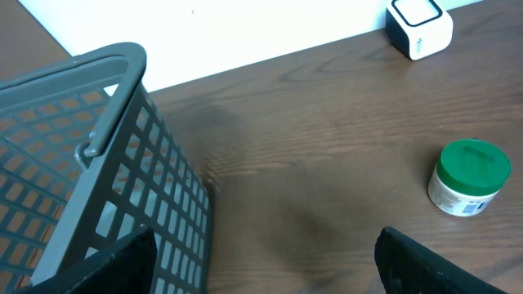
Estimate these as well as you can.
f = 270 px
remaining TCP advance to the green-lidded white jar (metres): 0.18
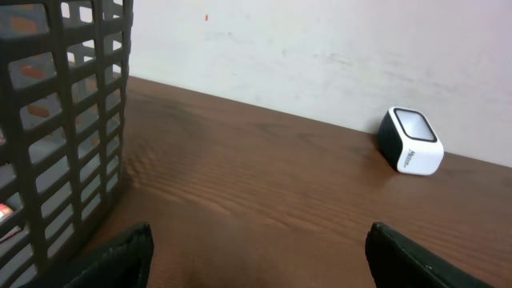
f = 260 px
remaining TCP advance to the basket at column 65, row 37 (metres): 0.08
